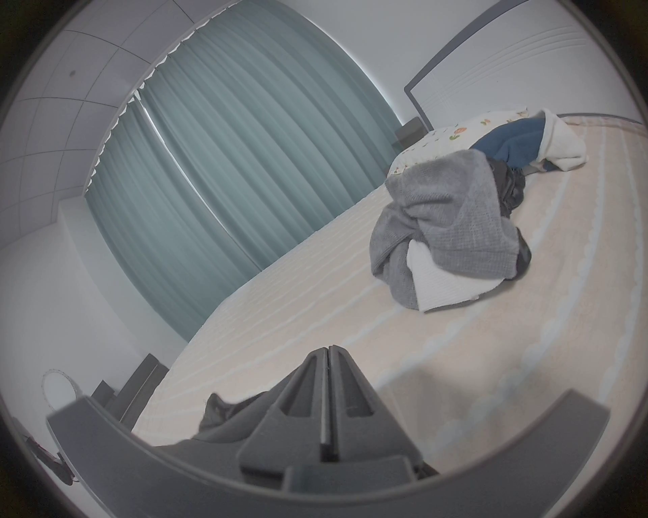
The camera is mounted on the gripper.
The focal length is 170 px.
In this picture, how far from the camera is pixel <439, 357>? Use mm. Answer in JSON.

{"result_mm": 133}

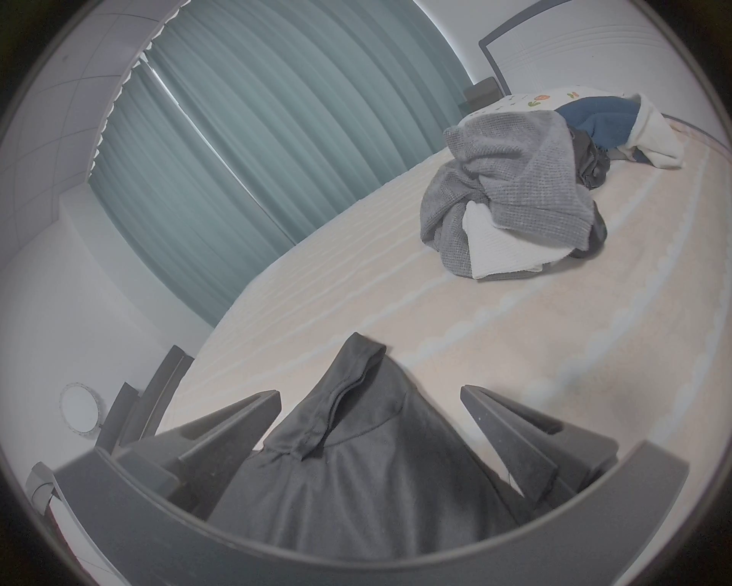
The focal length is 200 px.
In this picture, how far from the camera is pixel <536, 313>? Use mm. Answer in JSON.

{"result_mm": 128}

